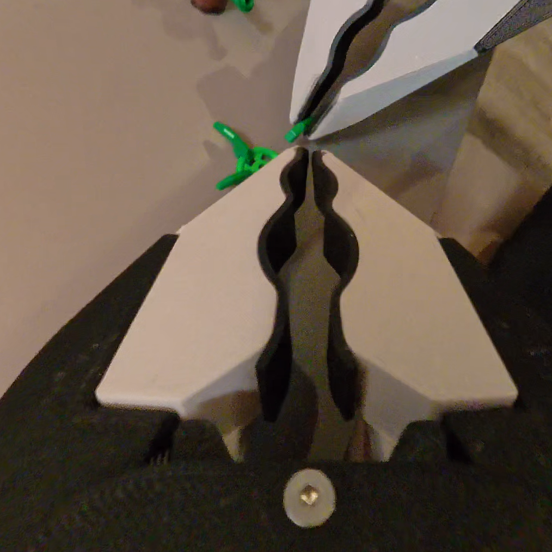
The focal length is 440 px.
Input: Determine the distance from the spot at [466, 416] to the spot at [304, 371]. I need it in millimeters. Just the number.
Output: 91
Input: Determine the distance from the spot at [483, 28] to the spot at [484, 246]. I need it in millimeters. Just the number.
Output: 114
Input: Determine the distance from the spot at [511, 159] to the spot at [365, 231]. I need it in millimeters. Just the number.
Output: 179
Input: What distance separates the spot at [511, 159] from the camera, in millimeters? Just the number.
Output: 224
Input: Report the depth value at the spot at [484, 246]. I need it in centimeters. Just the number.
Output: 20.2
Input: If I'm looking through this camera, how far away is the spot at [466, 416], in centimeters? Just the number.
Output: 6.5
